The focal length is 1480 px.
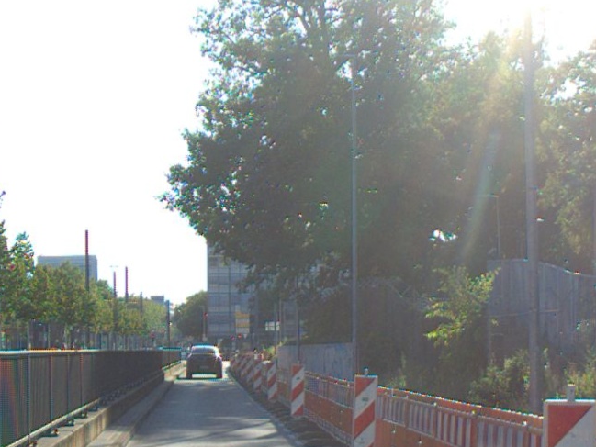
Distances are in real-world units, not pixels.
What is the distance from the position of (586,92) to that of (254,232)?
61.9ft

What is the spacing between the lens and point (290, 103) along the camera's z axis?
230 feet

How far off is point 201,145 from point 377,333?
28.7 m

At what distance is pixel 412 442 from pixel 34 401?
4338 mm

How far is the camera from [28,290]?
6393 centimetres

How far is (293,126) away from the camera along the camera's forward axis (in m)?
66.6

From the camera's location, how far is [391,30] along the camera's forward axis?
71988mm

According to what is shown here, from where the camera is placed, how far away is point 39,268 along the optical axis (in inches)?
2918

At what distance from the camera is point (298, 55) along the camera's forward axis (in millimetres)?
70814

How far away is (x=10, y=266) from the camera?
207 feet

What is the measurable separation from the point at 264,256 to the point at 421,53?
11388 mm

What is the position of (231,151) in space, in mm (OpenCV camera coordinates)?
(-3562, -3649, 80031)

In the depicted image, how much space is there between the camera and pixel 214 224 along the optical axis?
72451 mm

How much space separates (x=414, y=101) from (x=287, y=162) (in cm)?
1422

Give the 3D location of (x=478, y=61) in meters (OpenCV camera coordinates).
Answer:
(7.70, -6.55, 64.16)

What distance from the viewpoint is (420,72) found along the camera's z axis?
69434mm

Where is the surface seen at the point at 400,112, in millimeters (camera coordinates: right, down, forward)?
(4916, -5055, 71887)
